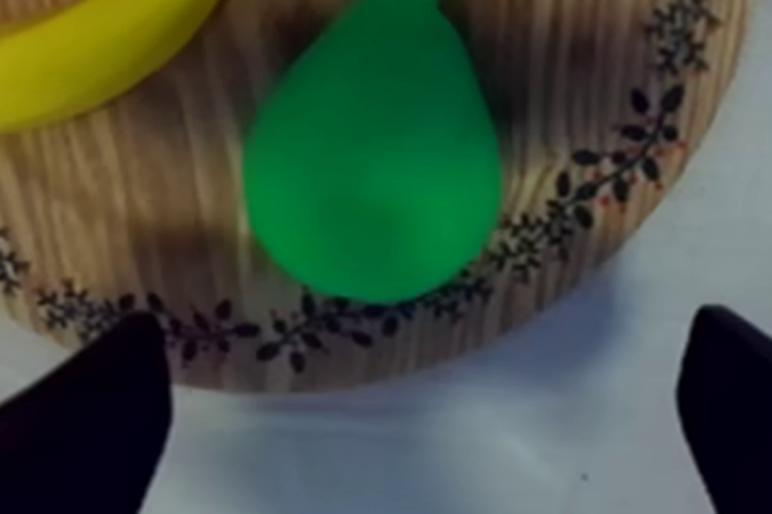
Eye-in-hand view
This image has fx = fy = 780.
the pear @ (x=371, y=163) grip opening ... 0.069 metres
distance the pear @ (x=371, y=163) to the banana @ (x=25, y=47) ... 0.109 metres
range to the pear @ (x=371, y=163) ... 0.196 metres
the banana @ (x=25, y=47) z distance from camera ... 0.203 metres
